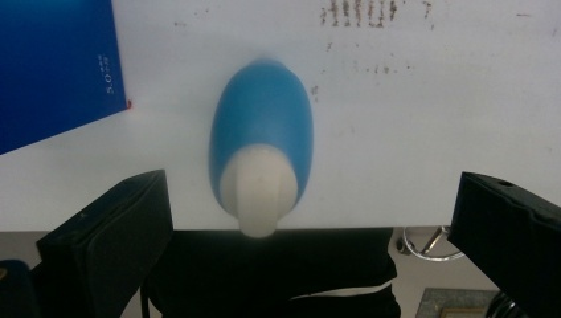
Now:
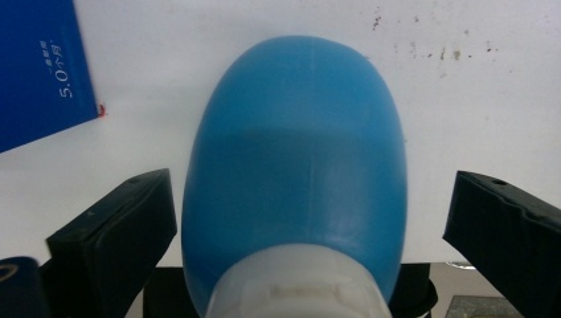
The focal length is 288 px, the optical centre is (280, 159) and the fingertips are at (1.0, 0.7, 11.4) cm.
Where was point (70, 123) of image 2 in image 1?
[105, 114]
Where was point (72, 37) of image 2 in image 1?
[113, 50]
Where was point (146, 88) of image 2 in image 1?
[164, 89]
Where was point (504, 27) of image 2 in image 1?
[417, 52]
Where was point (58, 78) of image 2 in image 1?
[106, 80]
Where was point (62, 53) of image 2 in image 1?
[109, 62]
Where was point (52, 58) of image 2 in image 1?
[103, 66]
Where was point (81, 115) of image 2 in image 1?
[114, 108]
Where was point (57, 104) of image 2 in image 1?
[100, 98]
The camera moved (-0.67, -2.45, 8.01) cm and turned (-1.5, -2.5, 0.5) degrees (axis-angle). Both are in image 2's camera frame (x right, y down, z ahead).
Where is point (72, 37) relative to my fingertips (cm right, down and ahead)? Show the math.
Same point in image 1: (113, 50)
Lens distortion: small
With the camera's turn undone = (113, 50) rotated by (1.5, 2.5, -0.5) degrees = (127, 45)
Shift in x = 127 - 72 = 55 px
Pixels from centre = 127 - 280 = -153 px
Depth = (focal length * move right - pixels from centre * move ahead) / shift = (288 * (-0.67) - (-153) * 8.01) / 55 = (-192.96 - (-1225.53)) / 55 = 1032.57 / 55 = 18.8 cm
Right of the camera: about -13.8 cm
Down from the camera: about -8.1 cm
Offset = (right, down, depth) - fingertips = (-13.8, -8.1, 18.8) - (1.0, 0.7, 11.4) = (-14.8, -8.8, 7.4) cm
Would closing now pinch that exact spot? no
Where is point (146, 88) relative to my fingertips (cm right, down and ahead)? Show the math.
Same point in image 1: (164, 89)
Lens distortion: small
With the camera's turn undone = (164, 89) rotated by (1.5, 2.5, -0.5) degrees = (177, 83)
Shift in x = 177 - 146 = 31 px
Pixels from centre = 177 - 280 = -103 px
Depth = (focal length * move right - pixels from centre * move ahead) / shift = (288 * (-0.67) - (-103) * 8.01) / 31 = (-192.96 - (-825.03)) / 31 = 632.07 / 31 = 20.4 cm
Right of the camera = (x - centre x) * depth / focal length = (146 - 280) * 20.4 / 288 = -9.5 cm
Down from the camera = (y - centre y) * depth / focal length = (88 - 159) * 20.4 / 288 = -5.0 cm
Offset = (right, down, depth) - fingertips = (-9.5, -5.0, 20.4) - (1.0, 0.7, 11.4) = (-10.5, -5.7, 9.0) cm
Would closing now pinch that exact spot? no
